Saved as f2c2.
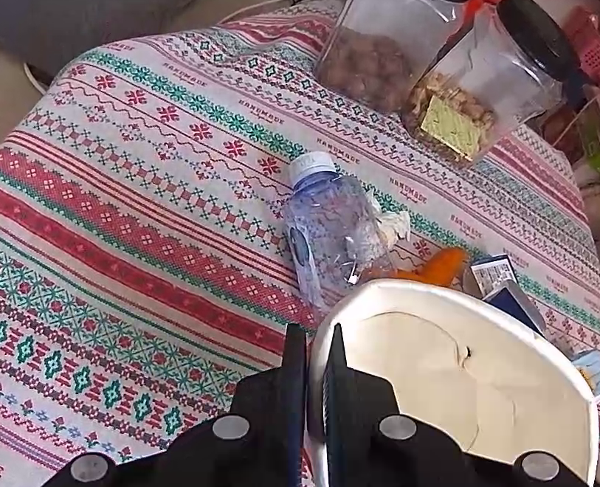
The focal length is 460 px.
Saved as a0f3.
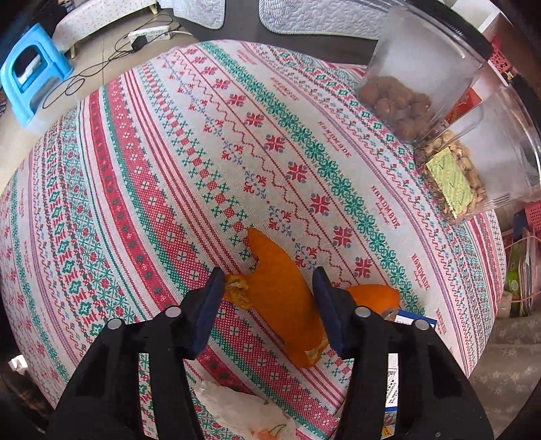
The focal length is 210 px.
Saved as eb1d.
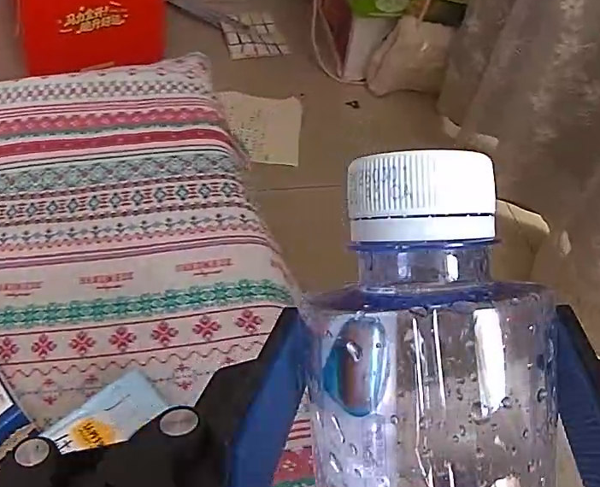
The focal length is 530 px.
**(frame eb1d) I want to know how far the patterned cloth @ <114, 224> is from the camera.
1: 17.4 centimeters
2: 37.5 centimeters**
2

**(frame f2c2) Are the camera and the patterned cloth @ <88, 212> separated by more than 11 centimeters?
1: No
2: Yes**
2

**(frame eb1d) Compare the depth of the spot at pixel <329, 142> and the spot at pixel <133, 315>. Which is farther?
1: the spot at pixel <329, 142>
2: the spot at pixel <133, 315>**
1

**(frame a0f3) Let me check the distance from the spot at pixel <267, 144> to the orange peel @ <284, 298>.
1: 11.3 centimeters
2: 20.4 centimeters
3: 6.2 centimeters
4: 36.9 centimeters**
1

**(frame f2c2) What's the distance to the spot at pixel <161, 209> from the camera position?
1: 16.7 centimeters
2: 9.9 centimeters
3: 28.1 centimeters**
3

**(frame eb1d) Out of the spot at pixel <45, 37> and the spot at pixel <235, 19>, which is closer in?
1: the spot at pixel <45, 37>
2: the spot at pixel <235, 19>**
1

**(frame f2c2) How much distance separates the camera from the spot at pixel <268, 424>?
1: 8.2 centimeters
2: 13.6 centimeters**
1

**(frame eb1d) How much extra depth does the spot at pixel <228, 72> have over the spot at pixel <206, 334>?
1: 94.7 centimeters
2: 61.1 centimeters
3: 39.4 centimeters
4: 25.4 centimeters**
2

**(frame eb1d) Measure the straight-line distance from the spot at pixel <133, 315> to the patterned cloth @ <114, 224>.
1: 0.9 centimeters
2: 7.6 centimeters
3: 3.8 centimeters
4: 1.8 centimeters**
2

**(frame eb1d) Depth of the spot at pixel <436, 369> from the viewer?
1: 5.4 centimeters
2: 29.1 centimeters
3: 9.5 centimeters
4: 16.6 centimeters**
3

